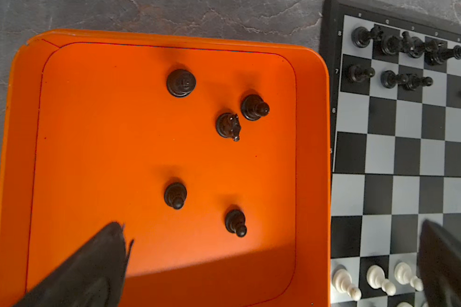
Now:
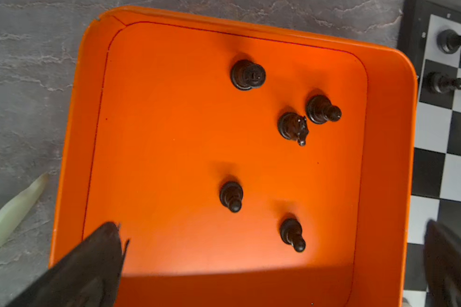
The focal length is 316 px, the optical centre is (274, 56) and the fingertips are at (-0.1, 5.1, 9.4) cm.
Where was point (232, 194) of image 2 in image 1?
[175, 193]
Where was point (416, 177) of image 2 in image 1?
[338, 158]
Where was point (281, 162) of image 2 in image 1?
[222, 159]
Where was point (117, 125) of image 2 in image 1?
[56, 143]
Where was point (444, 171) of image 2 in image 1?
[367, 150]
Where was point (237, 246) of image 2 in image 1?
[186, 241]
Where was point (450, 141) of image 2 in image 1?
[370, 122]
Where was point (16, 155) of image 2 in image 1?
out of view
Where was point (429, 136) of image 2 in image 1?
[352, 120]
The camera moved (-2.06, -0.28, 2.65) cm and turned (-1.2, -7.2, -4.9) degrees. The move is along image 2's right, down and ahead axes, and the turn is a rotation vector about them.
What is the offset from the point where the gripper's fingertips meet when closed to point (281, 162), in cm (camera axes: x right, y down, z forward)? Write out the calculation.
Same point in image 1: (222, 159)
Lens distortion: small
Without the rotation = (222, 159) rotated by (1.2, 7.2, 4.9) degrees = (254, 147)
Parallax in x = 254 - 281 = -27 px
Pixels from centre = 254 - 274 = -20 px
Depth = (focal length * move right - pixels from centre * move ahead) / parallax = (316 * (-2.06) - (-20) * 2.65) / (-27) = (-650.96 - (-53)) / (-27) = -597.96 / (-27) = 22.1 cm
Right of the camera ≈ 0.5 cm
Down from the camera ≈ 6.9 cm
From the fingertips = (right, down, depth) - fingertips = (0.5, 6.9, 22.1) - (-0.1, 5.1, 9.4) = (0.6, 1.8, 12.7) cm
Would closing now pinch that exact spot? no
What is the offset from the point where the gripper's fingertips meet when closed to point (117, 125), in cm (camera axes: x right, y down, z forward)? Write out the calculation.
Same point in image 1: (56, 143)
Lens distortion: small, but non-square pixels can throw off triangulation
Depth by eye ≈ 19.6 cm
Right of the camera ≈ -9.8 cm
Down from the camera ≈ 4.0 cm
From the fingertips = (right, down, depth) - fingertips = (-9.8, 4.0, 19.6) - (-0.1, 5.1, 9.4) = (-9.7, -1.1, 10.2) cm
Would closing now pinch that exact spot? no
